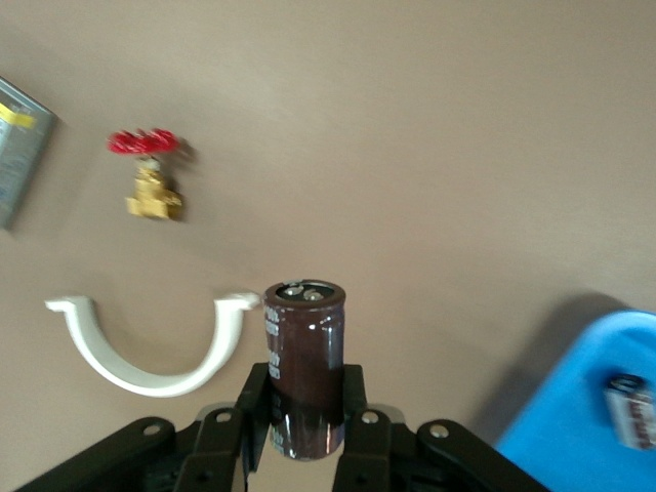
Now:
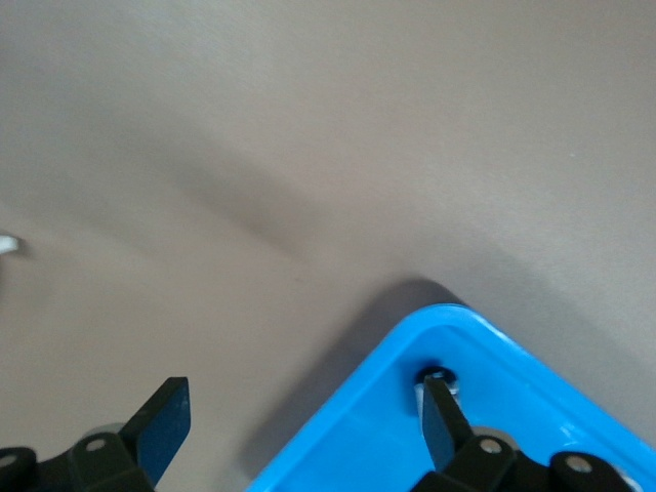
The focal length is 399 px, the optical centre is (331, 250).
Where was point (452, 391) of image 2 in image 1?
[646, 394]
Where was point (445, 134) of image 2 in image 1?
[598, 169]
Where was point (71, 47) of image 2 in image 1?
[299, 150]
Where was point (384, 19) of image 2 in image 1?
[535, 90]
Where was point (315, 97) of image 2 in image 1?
[483, 157]
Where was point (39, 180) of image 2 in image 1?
[274, 248]
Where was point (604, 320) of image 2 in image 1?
out of view
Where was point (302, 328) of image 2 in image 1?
[488, 347]
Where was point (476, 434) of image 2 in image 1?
on the gripper
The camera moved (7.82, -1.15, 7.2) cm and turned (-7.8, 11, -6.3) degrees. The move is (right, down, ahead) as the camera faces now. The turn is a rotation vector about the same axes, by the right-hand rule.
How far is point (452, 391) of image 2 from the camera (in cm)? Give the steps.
Match in image 1: (646, 394)
Lens distortion: small
Corrected for the turn = (646, 394) rotated by (7.8, -11, 6.3) degrees = (516, 347)
Parallax in x = 516 - 452 = 64 px
Pixels from centre = 516 - 331 = 185 px
Depth = (focal length · move right - pixels from centre · move ahead) / parallax = (399 · 7.82 - 185 · 7.2) / 64 = (3120.18 - 1332) / 64 = 1788.18 / 64 = 27.9 cm
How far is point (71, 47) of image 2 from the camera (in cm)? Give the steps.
Match in image 1: (299, 150)
Lens distortion: small
Corrected for the turn = (299, 150) rotated by (7.8, -11, 6.3) degrees = (232, 78)
Parallax in x = 232 - 71 = 161 px
Pixels from centre = 232 - 331 = -99 px
Depth = (focal length · move right - pixels from centre · move ahead) / parallax = (399 · 7.82 - (-99) · 7.2) / 161 = (3120.18 - (-712.8)) / 161 = 3832.98 / 161 = 23.8 cm
